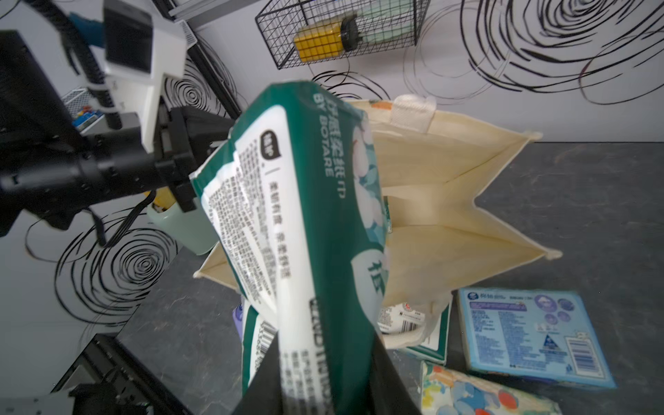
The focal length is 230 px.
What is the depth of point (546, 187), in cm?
45.2
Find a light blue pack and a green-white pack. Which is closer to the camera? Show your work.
Light blue pack: at (529, 333), depth ≈ 29.1 cm
Green-white pack: at (287, 186), depth ≈ 6.2 cm
Depths: 6.2 < 29.1
Closer: green-white pack
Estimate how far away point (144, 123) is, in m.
0.183
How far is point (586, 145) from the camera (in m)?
0.475
